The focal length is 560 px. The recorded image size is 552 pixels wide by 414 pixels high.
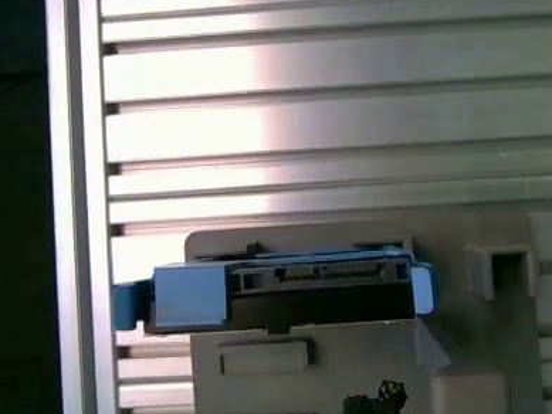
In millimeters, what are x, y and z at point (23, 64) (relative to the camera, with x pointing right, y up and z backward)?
(-537, 306, -1256)

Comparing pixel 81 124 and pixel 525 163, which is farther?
pixel 81 124

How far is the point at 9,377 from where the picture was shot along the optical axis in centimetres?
121.8

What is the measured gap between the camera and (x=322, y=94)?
362 mm

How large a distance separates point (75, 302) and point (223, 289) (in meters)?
0.208

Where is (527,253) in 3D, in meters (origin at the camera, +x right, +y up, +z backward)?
(0.139, -0.026, -0.300)

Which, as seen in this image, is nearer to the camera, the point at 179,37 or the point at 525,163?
the point at 525,163

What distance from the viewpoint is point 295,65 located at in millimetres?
364

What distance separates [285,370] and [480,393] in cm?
16.3

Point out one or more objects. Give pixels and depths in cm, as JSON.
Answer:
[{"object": "grey holder", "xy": [308, 377], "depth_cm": 34.9}, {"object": "slatted table", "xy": [382, 68], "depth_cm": 35.6}]

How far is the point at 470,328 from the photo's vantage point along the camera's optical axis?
34.1cm

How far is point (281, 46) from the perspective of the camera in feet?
1.199

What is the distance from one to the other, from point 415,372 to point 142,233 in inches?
7.69

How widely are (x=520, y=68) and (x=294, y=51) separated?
0.477 feet

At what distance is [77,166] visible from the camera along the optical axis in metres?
0.385

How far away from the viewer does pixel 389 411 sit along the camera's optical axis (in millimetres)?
155

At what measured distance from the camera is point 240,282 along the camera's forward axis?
21.0cm

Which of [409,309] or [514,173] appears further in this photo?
[514,173]
